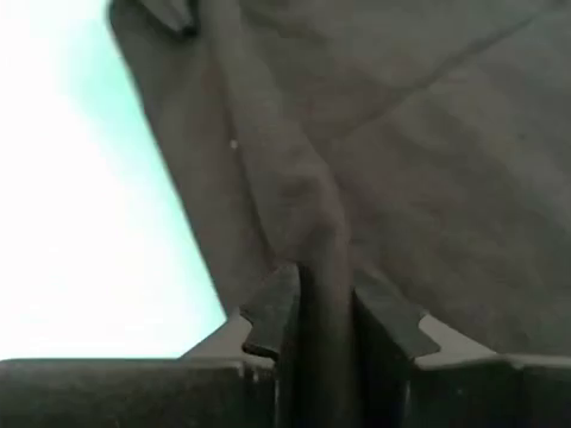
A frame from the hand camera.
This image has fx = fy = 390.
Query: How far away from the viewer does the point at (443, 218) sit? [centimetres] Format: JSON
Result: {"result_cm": 14.5}
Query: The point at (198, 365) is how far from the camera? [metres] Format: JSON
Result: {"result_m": 0.034}
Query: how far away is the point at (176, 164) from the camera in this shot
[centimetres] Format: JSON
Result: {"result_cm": 15.6}
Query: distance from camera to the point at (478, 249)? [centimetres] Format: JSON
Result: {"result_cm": 13.9}
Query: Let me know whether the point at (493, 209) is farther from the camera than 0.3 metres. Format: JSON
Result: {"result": false}
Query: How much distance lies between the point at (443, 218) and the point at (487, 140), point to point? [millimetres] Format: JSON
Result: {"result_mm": 38}
